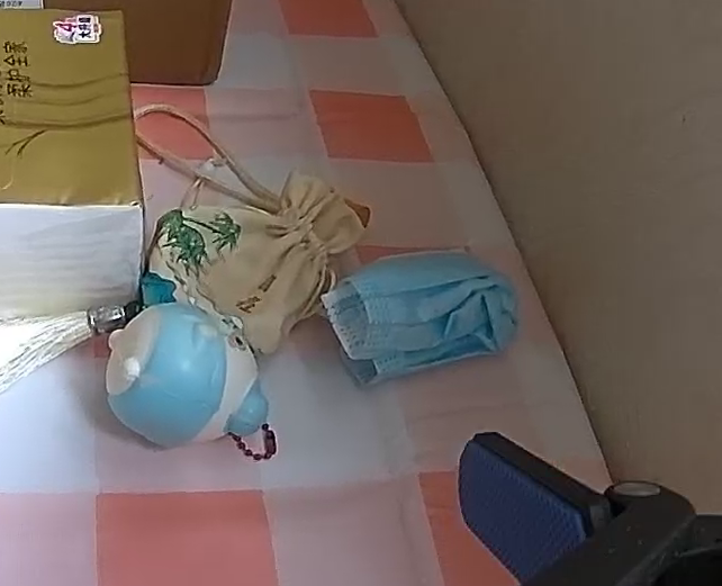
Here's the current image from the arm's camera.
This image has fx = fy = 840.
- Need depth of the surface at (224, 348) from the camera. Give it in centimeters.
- I'd estimate 26.4 centimeters.
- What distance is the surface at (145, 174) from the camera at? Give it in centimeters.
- 36.9 centimeters from the camera.
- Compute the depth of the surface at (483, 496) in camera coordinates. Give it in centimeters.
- I'd say 13.2 centimeters.
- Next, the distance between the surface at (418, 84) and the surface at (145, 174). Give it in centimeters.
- Around 17.6 centimeters.
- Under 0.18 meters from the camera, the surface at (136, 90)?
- No
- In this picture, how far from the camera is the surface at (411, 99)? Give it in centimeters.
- Somewhere near 45.5 centimeters.
